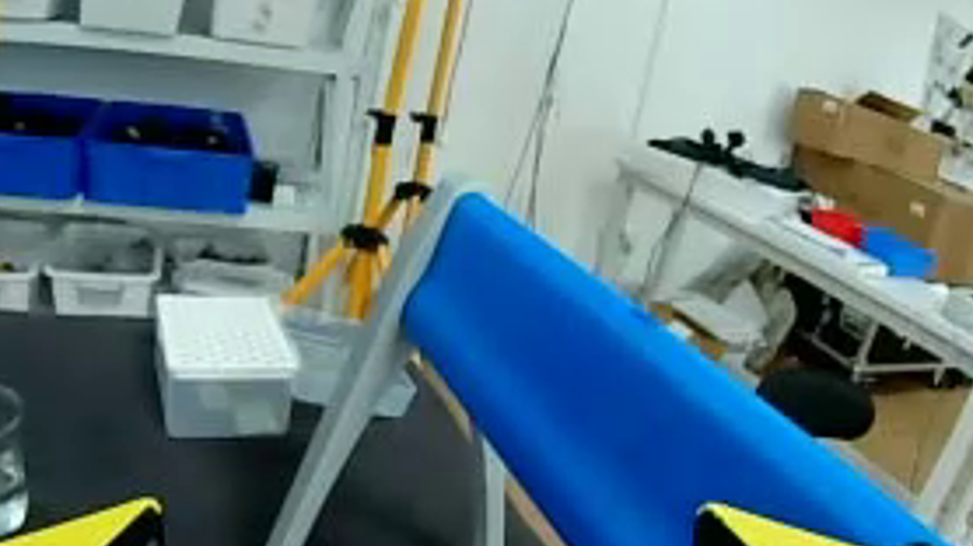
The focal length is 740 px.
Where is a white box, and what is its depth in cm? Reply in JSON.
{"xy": [229, 362], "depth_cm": 55.2}
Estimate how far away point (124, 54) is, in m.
2.075
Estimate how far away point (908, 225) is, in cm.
256.1
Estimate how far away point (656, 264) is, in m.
2.705
